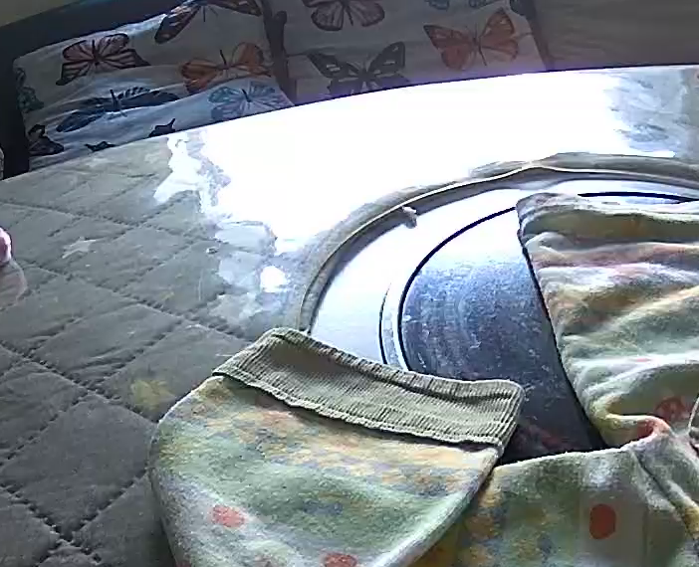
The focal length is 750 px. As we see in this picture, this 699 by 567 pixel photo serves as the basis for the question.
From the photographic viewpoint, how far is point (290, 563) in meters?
0.18

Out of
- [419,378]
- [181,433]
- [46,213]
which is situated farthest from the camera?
[46,213]

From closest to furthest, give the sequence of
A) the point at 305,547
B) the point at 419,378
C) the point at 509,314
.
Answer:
the point at 305,547
the point at 419,378
the point at 509,314

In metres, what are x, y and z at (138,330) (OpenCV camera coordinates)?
(-0.091, 0.019, 0.314)

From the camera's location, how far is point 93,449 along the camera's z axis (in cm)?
24.9

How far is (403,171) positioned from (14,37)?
1642mm

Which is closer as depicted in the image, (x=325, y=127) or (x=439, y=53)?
(x=325, y=127)

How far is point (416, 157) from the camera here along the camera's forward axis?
17.51 inches

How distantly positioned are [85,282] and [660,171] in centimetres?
32.2

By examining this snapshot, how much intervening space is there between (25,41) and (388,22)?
89.2 cm

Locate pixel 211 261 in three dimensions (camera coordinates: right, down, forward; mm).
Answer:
(-67, -12, 361)

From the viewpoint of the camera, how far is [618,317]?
10.78 inches

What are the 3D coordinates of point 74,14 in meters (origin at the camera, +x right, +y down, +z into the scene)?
(-0.657, -0.713, 1.699)

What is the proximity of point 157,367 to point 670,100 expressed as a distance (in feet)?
1.41

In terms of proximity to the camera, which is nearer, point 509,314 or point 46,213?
point 509,314

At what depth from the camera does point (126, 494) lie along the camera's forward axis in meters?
0.23

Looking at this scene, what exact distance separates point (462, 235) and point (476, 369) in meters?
0.10

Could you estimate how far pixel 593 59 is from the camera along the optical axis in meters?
1.75

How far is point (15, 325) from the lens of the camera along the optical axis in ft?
1.11

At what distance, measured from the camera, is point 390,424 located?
0.23 m

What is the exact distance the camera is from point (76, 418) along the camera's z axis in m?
0.27

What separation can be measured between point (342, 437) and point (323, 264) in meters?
0.13
